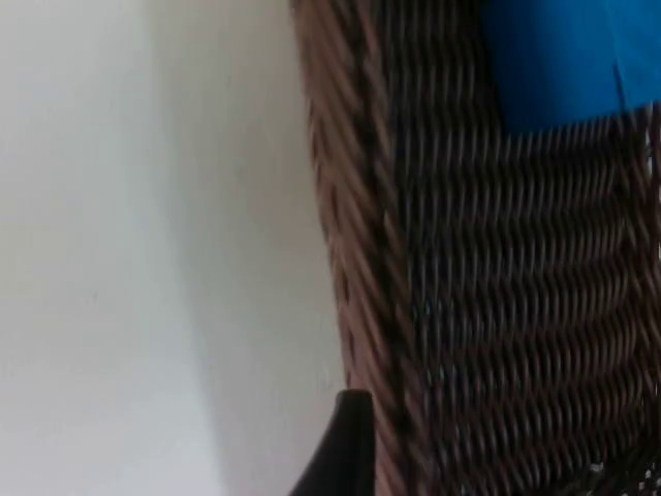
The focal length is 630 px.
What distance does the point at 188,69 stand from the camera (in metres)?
0.21

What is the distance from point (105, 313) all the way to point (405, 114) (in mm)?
120

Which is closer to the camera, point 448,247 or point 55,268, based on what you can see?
point 55,268

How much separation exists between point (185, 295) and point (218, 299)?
1.1 centimetres

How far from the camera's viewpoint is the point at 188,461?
0.20 meters

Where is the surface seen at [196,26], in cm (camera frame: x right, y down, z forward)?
(-4.5, -7.6, 20.9)

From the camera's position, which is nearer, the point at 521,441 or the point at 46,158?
the point at 46,158

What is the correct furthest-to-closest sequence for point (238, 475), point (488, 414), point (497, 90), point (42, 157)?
1. point (497, 90)
2. point (238, 475)
3. point (42, 157)
4. point (488, 414)

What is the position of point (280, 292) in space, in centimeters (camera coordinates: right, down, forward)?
(-1.9, 1.2, 21.8)

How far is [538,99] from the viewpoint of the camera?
214 millimetres

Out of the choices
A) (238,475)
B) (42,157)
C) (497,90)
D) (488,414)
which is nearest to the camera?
(488,414)

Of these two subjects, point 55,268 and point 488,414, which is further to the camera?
point 55,268

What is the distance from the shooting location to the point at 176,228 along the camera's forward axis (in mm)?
203

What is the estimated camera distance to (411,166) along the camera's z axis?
226mm

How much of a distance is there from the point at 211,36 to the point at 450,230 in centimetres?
10.7

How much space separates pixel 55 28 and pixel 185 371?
4.38 inches

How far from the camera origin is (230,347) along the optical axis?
21.0 centimetres

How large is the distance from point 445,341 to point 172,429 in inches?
3.91

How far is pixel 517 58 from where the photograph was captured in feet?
0.72

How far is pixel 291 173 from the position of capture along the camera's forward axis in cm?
22.1

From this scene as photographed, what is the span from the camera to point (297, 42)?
0.714 feet

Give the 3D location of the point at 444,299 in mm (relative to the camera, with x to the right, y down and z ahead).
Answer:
(40, 14, 231)

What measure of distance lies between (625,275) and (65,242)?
22.0cm
